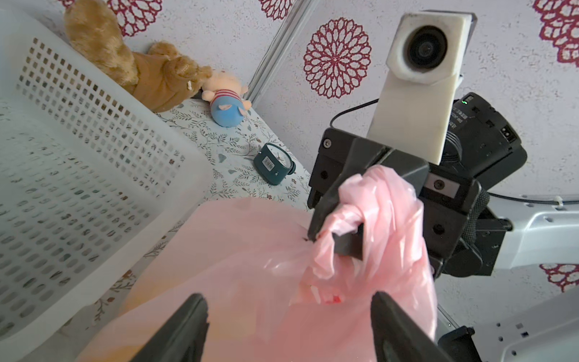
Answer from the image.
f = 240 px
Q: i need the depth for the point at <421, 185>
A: roughly 13.2 cm
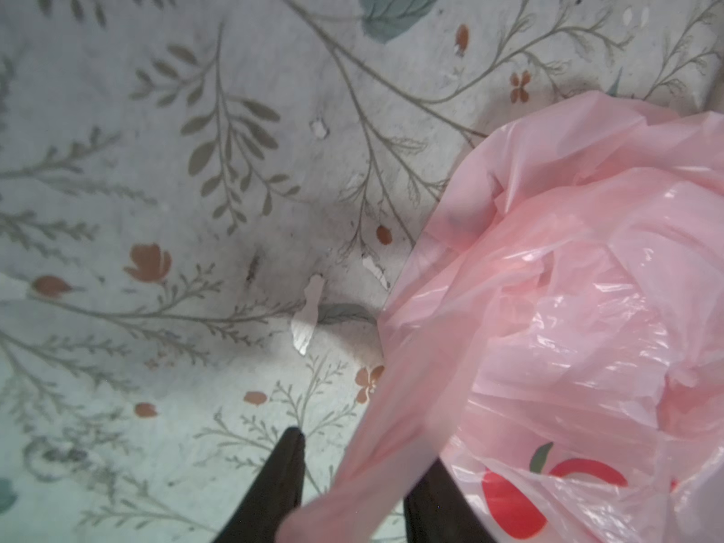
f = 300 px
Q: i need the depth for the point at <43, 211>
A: roughly 7.9 cm
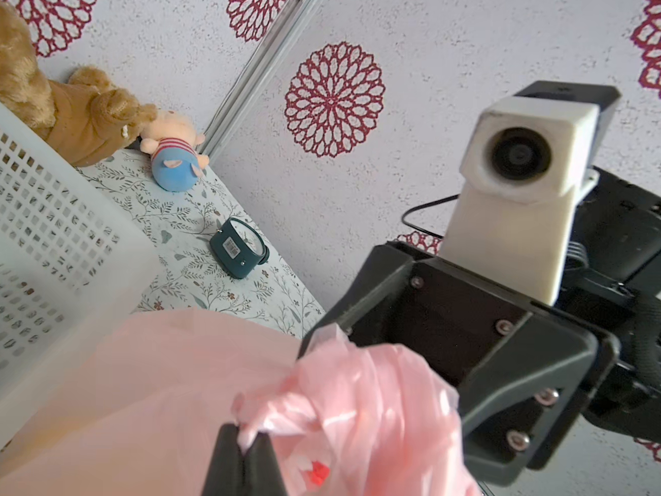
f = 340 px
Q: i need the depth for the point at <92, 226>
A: roughly 27.6 cm
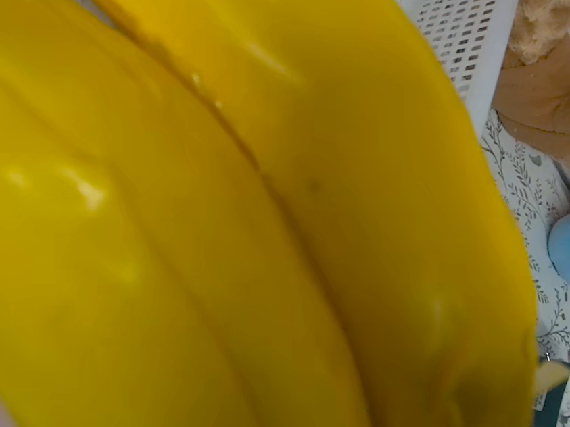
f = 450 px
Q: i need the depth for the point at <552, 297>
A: roughly 52.0 cm
